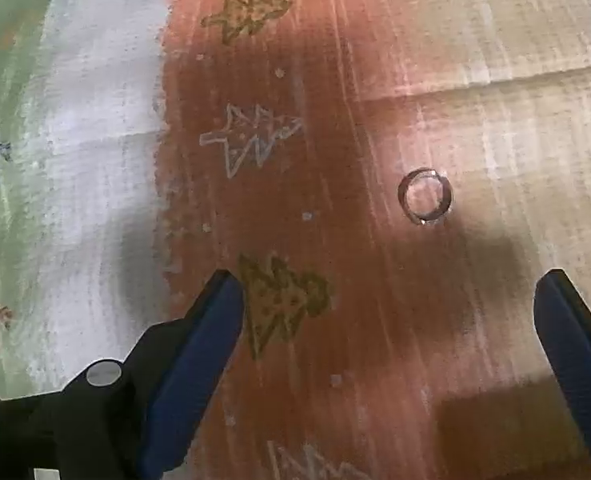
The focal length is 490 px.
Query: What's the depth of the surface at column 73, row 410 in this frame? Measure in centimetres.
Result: 7.6 cm from the camera.
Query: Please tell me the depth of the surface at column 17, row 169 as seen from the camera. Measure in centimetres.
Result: Approximately 21.1 cm.
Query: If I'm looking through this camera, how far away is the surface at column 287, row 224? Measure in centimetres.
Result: Roughly 18.1 cm from the viewpoint.
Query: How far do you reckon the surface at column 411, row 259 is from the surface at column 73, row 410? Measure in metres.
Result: About 0.126 m apart.
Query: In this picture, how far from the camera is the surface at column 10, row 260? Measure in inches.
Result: Somewhere near 7.9 in.
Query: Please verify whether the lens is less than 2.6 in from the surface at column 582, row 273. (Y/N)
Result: N.
